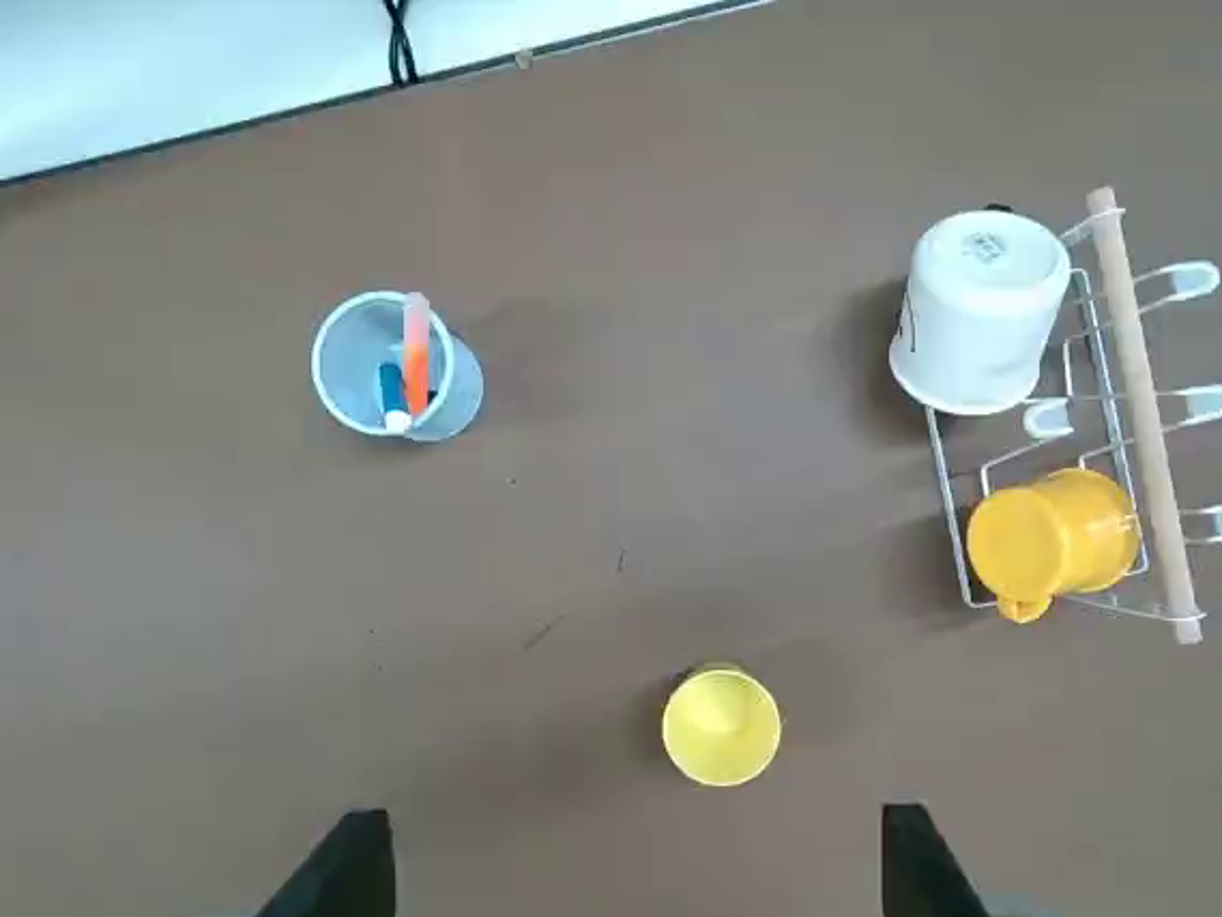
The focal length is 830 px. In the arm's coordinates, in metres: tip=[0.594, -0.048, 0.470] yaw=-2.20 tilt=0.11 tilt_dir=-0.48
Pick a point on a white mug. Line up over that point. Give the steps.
White mug: at (991, 269)
Going straight down, the gripper lands at: (691, 588)
Error right in the image ≈ 0.170 m
Error up in the image ≈ 0.188 m
Image right, in the arm's axes = (cos(yaw), sin(yaw)) = (cos(-2.20), sin(-2.20)) = (-0.589, -0.808)
Image up, in the arm's axes = (-sin(yaw), cos(yaw)) = (0.808, -0.589)
Move = error right * image right + error up * image up = 0.170 * (-0.589, -0.808) + 0.188 * (0.808, -0.589) = (0.052, -0.248) m
New position = tip + move = (0.594, -0.048) + (0.052, -0.248) = (0.646, -0.296) m
Length of the move = sqrt(0.052^2 + (-0.248)^2) = 0.253 m
Lined up already (within 0.02 m)? 0.253 >= 0.02, so no
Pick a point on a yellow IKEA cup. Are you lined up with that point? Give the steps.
Yellow IKEA cup: at (1062, 535)
Going straight down, the gripper lands at: (691, 588)
Error right in the image ≈ 0.205 m
Error up in the image ≈ 0.041 m
Image right, in the arm's axes = (cos(yaw), sin(yaw)) = (cos(-2.20), sin(-2.20)) = (-0.589, -0.808)
Image up, in the arm's axes = (-sin(yaw), cos(yaw)) = (0.808, -0.589)
Move = error right * image right + error up * image up = 0.205 * (-0.589, -0.808) + 0.041 * (0.808, -0.589) = (-0.088, -0.190) m
New position = tip + move = (0.594, -0.048) + (-0.088, -0.190) = (0.506, -0.238) m
Length of the move = sqrt((-0.088)^2 + (-0.190)^2) = 0.209 m
Lined up (within 0.02 m)? 0.209 >= 0.02, so no
